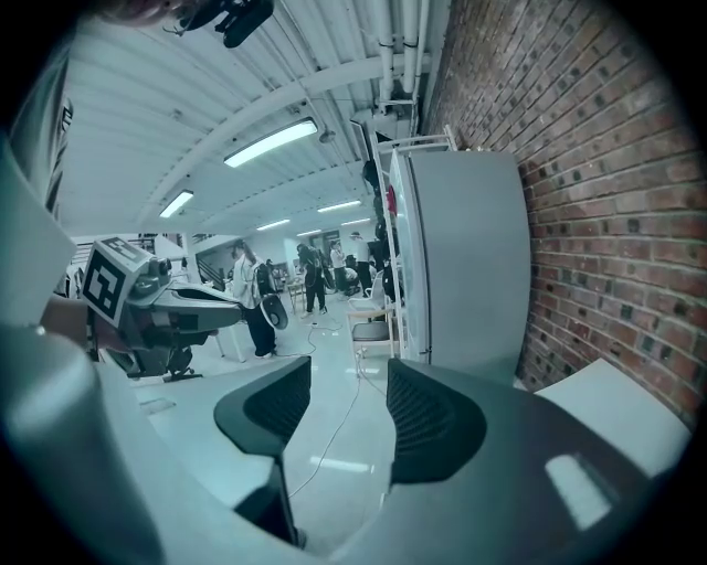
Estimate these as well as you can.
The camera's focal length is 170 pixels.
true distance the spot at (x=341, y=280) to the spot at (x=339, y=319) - 4.4 ft
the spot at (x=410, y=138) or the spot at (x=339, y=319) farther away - the spot at (x=339, y=319)
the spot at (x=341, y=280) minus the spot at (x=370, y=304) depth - 7.0 ft
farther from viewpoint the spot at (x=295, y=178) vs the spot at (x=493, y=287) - the spot at (x=295, y=178)
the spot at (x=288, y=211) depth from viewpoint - 13.2 ft
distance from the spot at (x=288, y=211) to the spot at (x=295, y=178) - 3.8 ft
